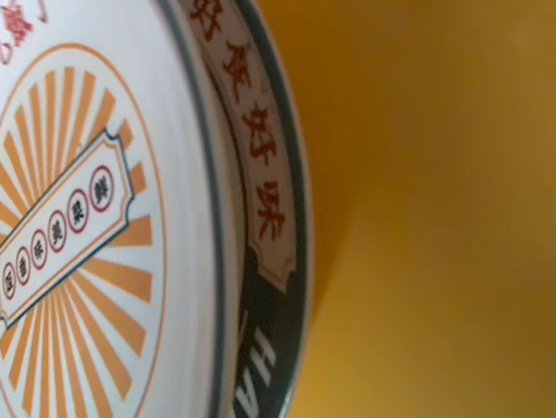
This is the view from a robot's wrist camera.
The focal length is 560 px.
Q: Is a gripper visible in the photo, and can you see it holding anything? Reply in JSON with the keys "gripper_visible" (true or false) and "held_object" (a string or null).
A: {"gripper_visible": false, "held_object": null}
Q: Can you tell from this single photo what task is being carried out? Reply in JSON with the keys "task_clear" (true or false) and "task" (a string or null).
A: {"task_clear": false, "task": null}
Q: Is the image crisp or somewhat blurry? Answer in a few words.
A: Somewhat blurry
Q: please estimate depth for the green-rimmed plate located at (266, 172)
A: Approx. 11.5 cm
Q: From the green-rimmed plate located at (266, 172), how far is the point at (434, 312)?
A: Approx. 4.6 cm
